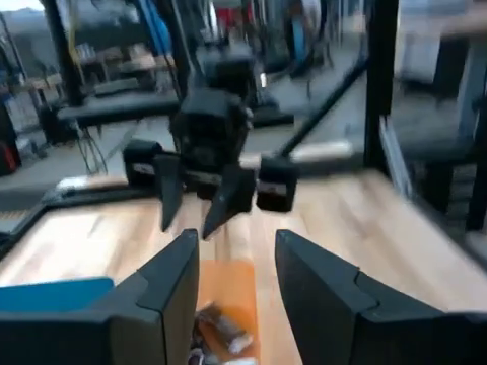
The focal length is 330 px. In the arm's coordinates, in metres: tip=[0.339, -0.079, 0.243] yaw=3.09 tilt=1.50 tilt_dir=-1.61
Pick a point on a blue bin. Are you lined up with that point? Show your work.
Blue bin: at (70, 295)
Where the gripper would land, going straight down: below the image
Gap right in the image: about -0.212 m
Gap up in the image: about 0.221 m
Image right, in the arm's axes = (cos(yaw), sin(yaw)) = (cos(3.09), sin(3.09)) = (-0.999, 0.052)
Image up, in the arm's axes = (-sin(yaw), cos(yaw)) = (-0.052, -0.999)
Move = gap right * image right + gap up * image up = -0.212 * (-0.999, 0.052) + 0.221 * (-0.052, -0.999) = (0.200, -0.232) m
Target = tip + move = (0.339, -0.079) + (0.200, -0.232) = (0.539, -0.311) m
Distance to move = sqrt(0.200^2 + (-0.232)^2) = 0.306 m
Lined up (within 0.02 m)? 0.306 >= 0.02, so no
